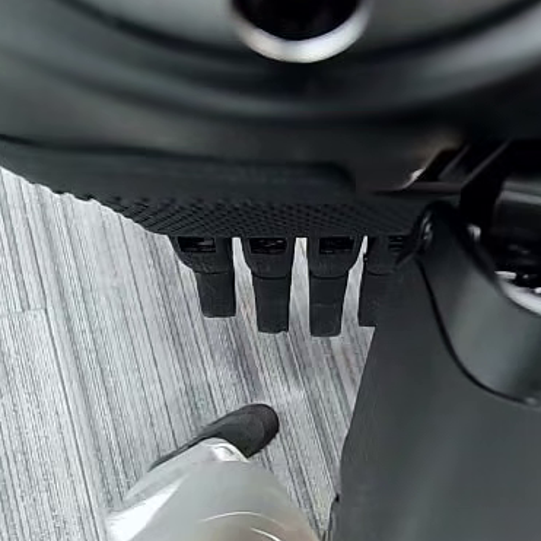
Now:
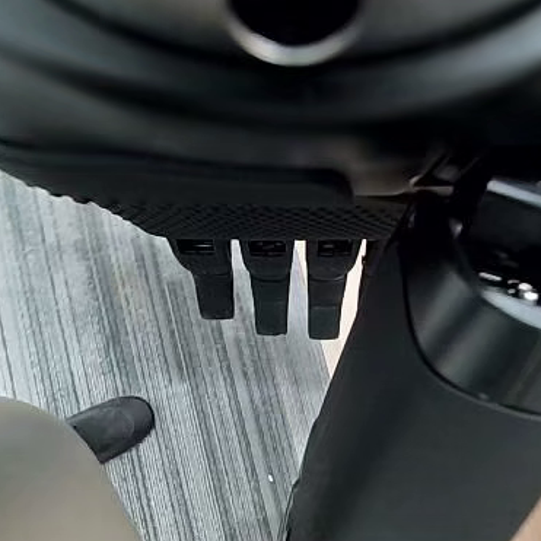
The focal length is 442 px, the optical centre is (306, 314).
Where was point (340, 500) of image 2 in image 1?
on the gripper
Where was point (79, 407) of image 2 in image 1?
[216, 415]
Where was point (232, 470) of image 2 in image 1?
hidden
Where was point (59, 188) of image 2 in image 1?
on the gripper
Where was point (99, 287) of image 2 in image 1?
hidden
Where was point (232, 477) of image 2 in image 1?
hidden
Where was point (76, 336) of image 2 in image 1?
[209, 353]
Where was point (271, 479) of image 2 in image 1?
hidden
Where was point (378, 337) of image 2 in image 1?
on the gripper
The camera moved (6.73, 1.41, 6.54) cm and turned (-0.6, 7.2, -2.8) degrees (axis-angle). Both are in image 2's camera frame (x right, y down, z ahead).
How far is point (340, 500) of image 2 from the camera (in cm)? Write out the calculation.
Same point in image 1: it moves with the camera, so can't triangulate
Depth: about 8.3 cm
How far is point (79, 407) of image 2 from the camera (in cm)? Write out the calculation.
Same point in image 1: (216, 415)
Lens distortion: small
With the camera's turn undone = (216, 415) rotated by (0.6, -7.2, 2.8) degrees = (152, 408)
Disparity in x = 152 - 79 = 73 px
Pixels from centre = 152 - 306 = -154 px
Depth = (focal length * move right - pixels from centre * move ahead) / disparity = (442 * 6.73 - (-154) * 6.54) / 73 = (2974.66 - (-1007.16)) / 73 = 3981.82 / 73 = 54.5 cm
